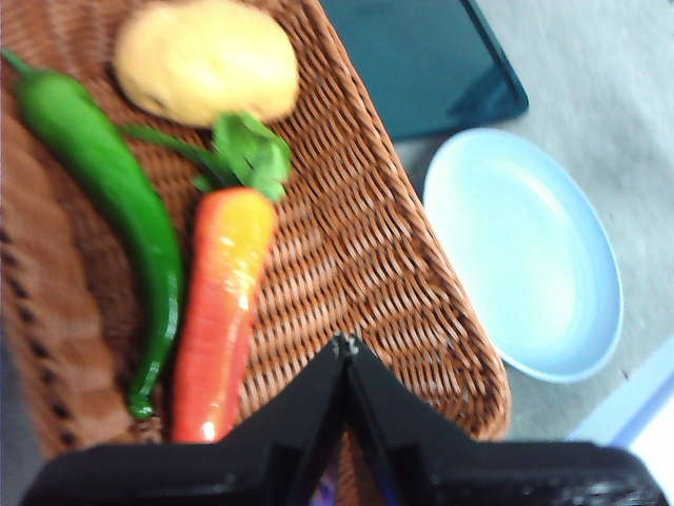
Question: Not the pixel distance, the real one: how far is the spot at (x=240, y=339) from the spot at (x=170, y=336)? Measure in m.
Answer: My estimate is 0.031 m.

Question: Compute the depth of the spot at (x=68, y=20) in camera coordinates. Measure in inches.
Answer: Close to 9.5 in.

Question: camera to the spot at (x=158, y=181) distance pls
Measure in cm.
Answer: That's 25.4 cm.

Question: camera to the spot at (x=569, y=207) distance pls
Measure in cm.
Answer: Roughly 44.5 cm.

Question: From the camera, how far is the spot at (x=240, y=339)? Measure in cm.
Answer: About 21.5 cm.

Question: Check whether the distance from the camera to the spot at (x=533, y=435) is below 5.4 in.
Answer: No

